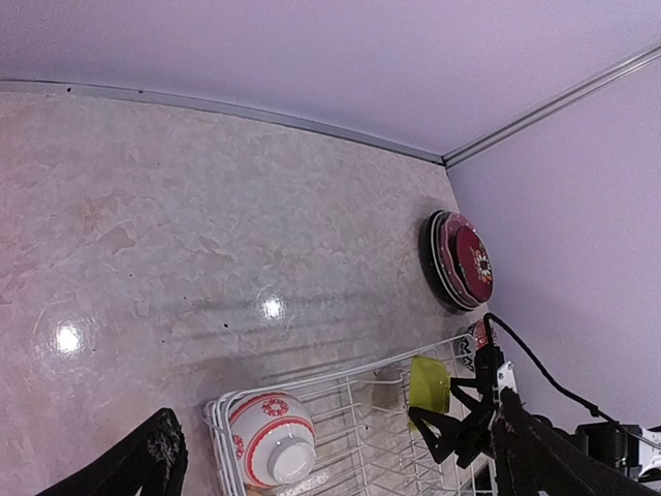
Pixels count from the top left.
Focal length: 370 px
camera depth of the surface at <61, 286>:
29.2 centimeters
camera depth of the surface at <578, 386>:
70.9 centimeters
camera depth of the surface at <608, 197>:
66.1 centimeters
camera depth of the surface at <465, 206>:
94.7 centimeters
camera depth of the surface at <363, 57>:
50.2 centimeters
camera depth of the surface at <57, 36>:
28.8 centimeters
